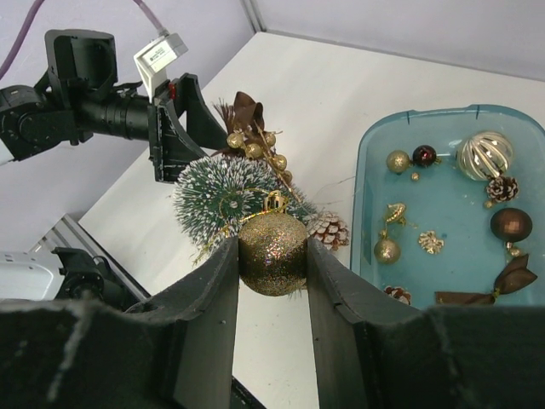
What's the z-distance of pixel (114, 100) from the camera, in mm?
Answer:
Roughly 397 mm from the viewpoint.
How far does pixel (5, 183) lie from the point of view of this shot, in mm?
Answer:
680 mm, roughly.
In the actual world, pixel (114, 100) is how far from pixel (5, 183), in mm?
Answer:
Approximately 469 mm.
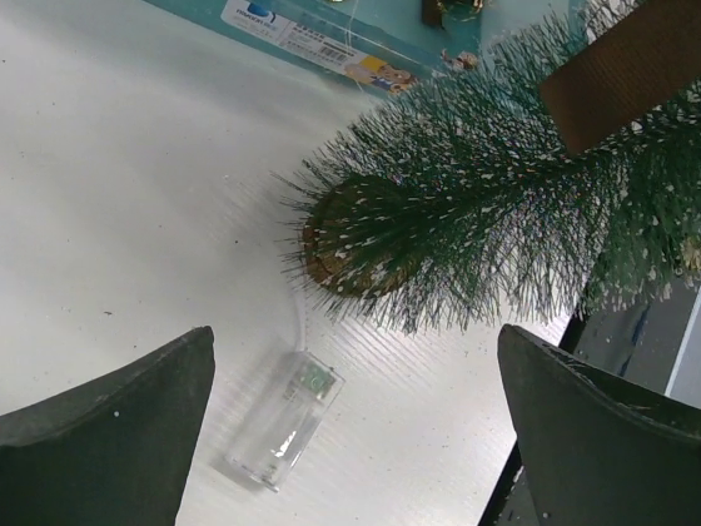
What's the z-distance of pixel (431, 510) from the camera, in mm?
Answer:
Roughly 331 mm from the viewpoint.
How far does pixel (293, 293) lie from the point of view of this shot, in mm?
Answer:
316 mm, roughly.
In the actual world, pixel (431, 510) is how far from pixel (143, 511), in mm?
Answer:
Approximately 279 mm.
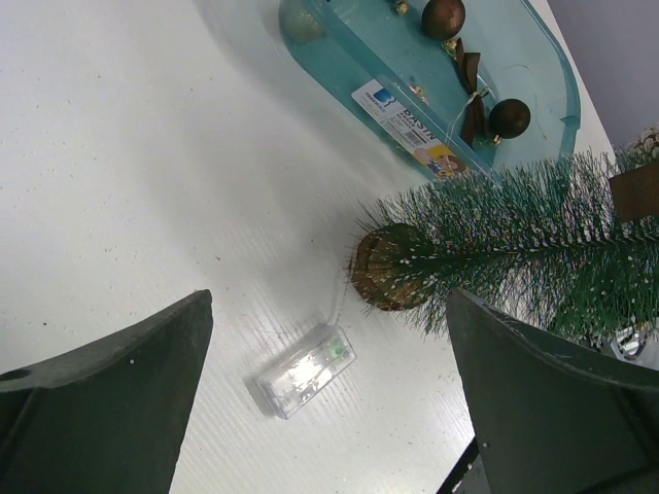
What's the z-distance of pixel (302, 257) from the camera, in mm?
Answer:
Roughly 334 mm from the viewpoint.
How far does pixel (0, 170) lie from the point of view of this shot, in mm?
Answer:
236 mm, roughly.
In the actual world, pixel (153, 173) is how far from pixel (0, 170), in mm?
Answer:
Approximately 85 mm.
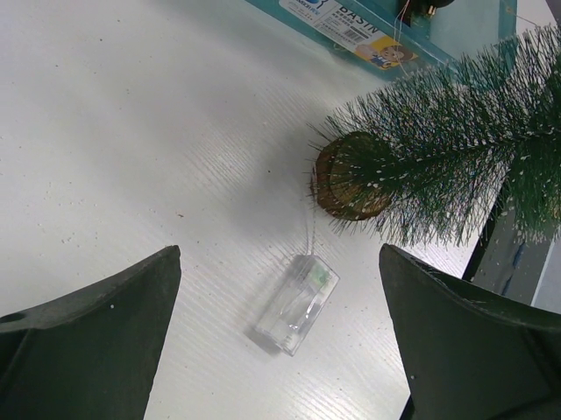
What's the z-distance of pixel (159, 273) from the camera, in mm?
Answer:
Roughly 123 mm from the viewpoint.
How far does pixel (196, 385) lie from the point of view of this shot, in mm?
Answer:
239 mm, roughly.
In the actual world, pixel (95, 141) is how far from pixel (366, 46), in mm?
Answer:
Approximately 232 mm.
